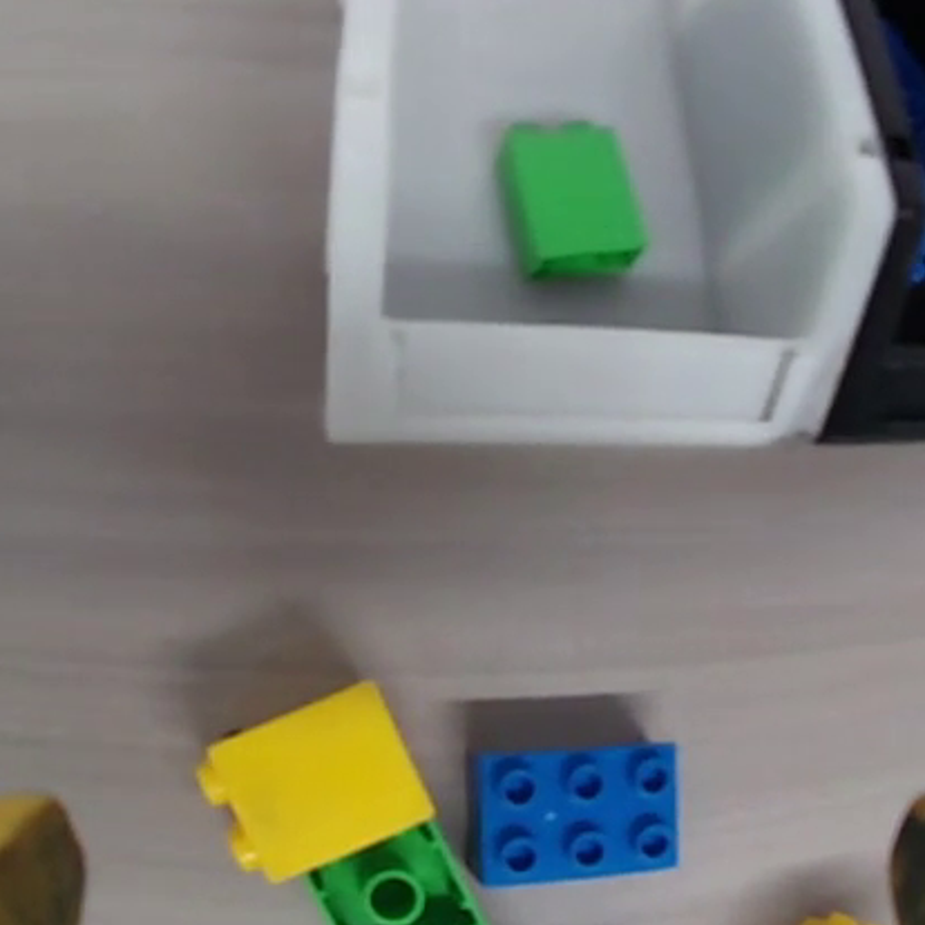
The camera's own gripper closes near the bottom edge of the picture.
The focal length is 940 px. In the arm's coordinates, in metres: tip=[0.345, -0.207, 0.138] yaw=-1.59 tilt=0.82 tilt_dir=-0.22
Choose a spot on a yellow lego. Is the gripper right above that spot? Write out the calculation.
Yellow lego: pixel (322, 785)
Spot straight below the gripper: (376, 792)
Gap right in the image ≈ -0.011 m
Gap up in the image ≈ 0.002 m
Image right, in the arm's axes = (cos(yaw), sin(yaw)) = (cos(-1.59), sin(-1.59)) = (-0.019, -1.000)
Image up, in the arm's axes = (-sin(yaw), cos(yaw)) = (1.000, -0.019)
Move = gap right * image right + gap up * image up = -0.011 * (-0.019, -1.000) + 0.002 * (1.000, -0.019) = (0.002, 0.011) m
Target = tip + move = (0.345, -0.207) + (0.002, 0.011) = (0.347, -0.196) m
Distance to move = sqrt(0.002^2 + 0.011^2) = 0.011 m
Lined up (within 0.02 m)? 0.011 < 0.02, so yes
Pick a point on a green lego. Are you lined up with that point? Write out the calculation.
Green lego: pixel (396, 901)
Spot straight below the gripper: (376, 792)
Gap right in the image ≈ 0.007 m
Gap up in the image ≈ -0.027 m
Image right, in the arm's axes = (cos(yaw), sin(yaw)) = (cos(-1.59), sin(-1.59)) = (-0.019, -1.000)
Image up, in the arm's axes = (-sin(yaw), cos(yaw)) = (1.000, -0.019)
Move = gap right * image right + gap up * image up = 0.007 * (-0.019, -1.000) + (-0.027) * (1.000, -0.019) = (-0.027, -0.006) m
Target = tip + move = (0.345, -0.207) + (-0.027, -0.006) = (0.318, -0.213) m
Distance to move = sqrt((-0.027)^2 + (-0.006)^2) = 0.028 m
Lined up (within 0.02 m)? 0.028 >= 0.02, so no
